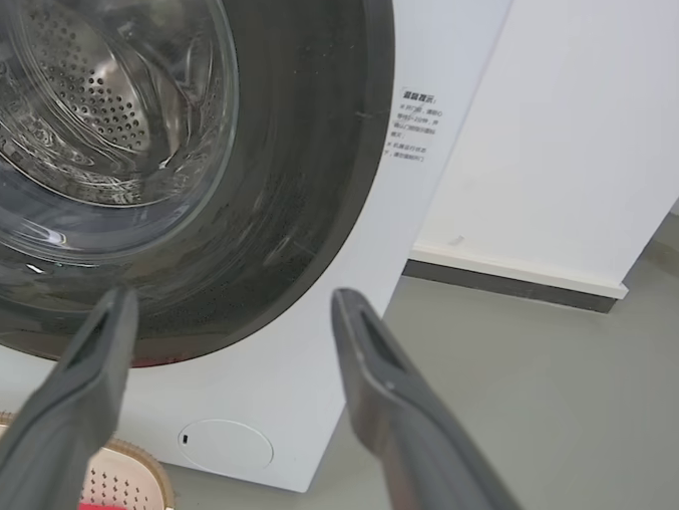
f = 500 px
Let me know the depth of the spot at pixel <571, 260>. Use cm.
115.7 centimetres.
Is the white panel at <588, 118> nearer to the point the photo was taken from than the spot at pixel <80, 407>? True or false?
False.
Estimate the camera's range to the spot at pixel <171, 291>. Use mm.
408 millimetres.
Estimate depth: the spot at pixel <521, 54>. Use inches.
36.6 inches.
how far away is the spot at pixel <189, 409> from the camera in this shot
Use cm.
53.9 centimetres.
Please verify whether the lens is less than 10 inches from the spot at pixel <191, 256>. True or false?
False.
